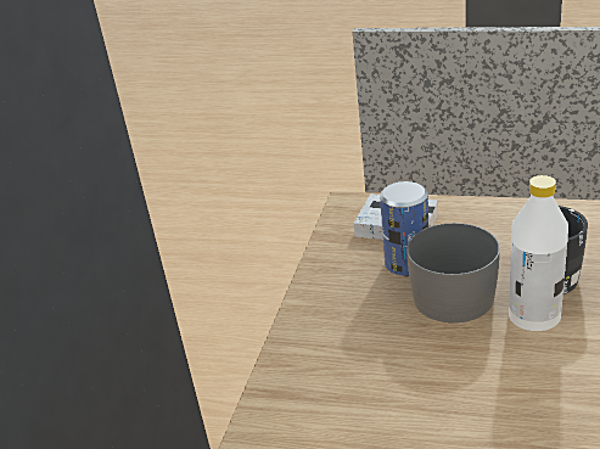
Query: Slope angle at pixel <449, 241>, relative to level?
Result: ~87°
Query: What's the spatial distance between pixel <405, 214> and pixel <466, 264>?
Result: ~11.9 cm
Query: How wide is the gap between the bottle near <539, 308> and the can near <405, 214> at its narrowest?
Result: ~14.2 cm
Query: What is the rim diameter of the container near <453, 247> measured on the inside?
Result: ~11.8 cm
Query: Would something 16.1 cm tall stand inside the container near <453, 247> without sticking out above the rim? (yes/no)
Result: No
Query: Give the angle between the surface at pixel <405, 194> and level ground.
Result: ~0°
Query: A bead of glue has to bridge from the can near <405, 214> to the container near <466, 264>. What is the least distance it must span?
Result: ~1.0 cm
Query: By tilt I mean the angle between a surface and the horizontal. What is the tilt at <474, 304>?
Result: ~84°
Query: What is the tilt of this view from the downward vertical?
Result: ~59°
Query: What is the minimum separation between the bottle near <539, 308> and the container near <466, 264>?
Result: ~1.8 cm
